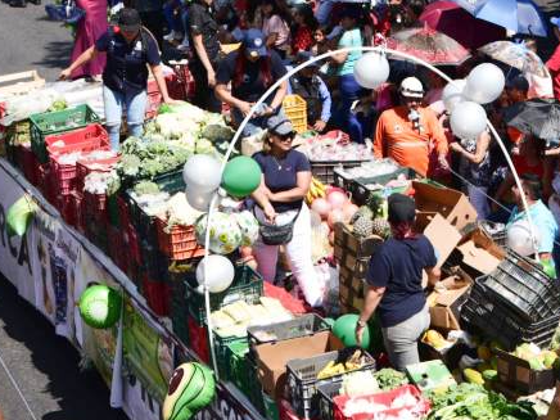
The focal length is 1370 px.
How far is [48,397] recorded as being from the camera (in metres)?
12.2

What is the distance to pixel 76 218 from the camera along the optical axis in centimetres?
1237

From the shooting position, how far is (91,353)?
1232 cm

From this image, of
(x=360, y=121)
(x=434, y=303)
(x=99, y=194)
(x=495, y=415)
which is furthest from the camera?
(x=360, y=121)

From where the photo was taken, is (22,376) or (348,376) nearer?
(348,376)

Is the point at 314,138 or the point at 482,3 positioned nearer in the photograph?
the point at 314,138

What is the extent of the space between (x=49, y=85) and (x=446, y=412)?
7863 mm

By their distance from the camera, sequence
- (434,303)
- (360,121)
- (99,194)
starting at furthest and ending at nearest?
(360,121) > (99,194) > (434,303)

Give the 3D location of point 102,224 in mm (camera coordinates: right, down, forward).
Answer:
(-1509, 120, 11754)

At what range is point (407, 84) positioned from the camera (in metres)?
11.8

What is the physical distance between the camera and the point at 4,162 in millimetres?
13963

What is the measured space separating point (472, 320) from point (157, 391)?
3.03 m

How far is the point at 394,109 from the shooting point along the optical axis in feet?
39.8

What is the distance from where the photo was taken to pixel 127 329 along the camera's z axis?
11.5 metres

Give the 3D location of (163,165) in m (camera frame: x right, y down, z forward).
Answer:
(-0.96, -0.37, 11.37)

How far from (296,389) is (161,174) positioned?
3.17 m

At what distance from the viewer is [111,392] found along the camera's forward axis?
1195 centimetres

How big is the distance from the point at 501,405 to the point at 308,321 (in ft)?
7.18

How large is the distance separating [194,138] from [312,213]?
1586 millimetres

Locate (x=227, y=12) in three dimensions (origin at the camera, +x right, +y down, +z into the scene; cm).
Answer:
(-68, -259, 1799)

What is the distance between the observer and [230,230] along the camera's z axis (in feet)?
32.9

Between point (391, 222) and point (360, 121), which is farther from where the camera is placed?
point (360, 121)

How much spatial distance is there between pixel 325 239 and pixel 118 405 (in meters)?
2.37
